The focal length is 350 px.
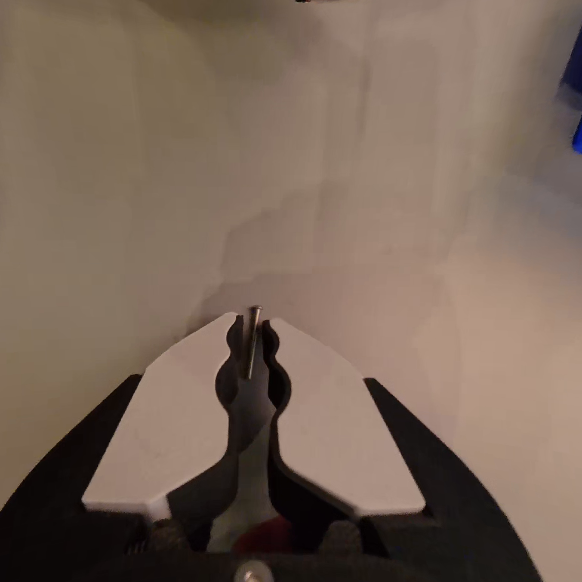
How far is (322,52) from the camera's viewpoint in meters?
0.18

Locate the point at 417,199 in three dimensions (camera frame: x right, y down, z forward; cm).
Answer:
(5.5, -3.9, 17.3)

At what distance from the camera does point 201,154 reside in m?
0.16

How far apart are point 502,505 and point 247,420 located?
0.381 ft

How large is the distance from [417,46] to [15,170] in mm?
190

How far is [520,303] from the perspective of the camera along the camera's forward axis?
17.1cm

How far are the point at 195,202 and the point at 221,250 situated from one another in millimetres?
24

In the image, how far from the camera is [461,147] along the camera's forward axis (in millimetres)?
183

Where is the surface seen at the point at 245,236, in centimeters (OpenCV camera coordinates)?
(-2.1, -2.2, 15.5)

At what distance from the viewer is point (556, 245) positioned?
0.590 feet

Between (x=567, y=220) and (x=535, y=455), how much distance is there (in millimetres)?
109

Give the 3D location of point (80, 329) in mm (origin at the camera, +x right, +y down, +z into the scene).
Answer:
(-89, 17, 134)

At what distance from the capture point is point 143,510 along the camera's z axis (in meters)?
0.06

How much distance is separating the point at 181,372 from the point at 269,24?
168 mm

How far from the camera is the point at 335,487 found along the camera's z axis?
0.06 m

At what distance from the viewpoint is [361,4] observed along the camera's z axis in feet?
0.62

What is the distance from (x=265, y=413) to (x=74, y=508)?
9.2 centimetres

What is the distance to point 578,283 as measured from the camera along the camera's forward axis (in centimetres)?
17.8
